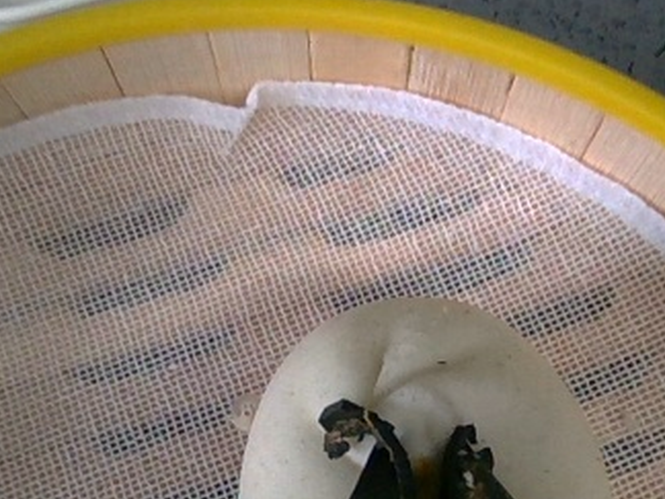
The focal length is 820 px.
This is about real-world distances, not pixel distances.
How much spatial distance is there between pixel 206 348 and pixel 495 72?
69 millimetres

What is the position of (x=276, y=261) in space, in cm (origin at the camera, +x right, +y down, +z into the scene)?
(-1.1, 0.2, 15.5)

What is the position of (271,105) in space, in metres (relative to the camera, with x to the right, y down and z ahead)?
(-0.011, -0.026, 0.151)

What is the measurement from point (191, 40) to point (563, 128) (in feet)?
0.209

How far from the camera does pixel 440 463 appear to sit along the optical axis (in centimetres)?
8.9

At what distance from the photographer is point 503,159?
0.490 ft

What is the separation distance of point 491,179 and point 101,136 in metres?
0.072

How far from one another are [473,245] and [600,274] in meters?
0.024

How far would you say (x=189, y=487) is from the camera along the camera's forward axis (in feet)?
0.455

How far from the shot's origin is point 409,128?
0.151 meters

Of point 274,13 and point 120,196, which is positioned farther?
point 120,196

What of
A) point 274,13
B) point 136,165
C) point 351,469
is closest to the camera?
point 351,469

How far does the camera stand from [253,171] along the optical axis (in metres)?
0.159

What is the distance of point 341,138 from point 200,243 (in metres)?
0.033

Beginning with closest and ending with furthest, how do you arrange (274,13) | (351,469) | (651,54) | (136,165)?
(351,469) → (274,13) → (136,165) → (651,54)

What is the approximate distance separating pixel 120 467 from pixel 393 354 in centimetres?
6.3

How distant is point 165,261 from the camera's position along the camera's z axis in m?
0.155

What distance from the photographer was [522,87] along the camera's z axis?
0.445ft

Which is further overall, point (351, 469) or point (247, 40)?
point (247, 40)

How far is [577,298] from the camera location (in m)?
0.151

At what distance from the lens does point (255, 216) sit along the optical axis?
0.518ft

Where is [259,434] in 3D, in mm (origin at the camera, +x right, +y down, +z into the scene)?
(-10, 25, 112)

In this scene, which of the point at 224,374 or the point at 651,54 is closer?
the point at 224,374
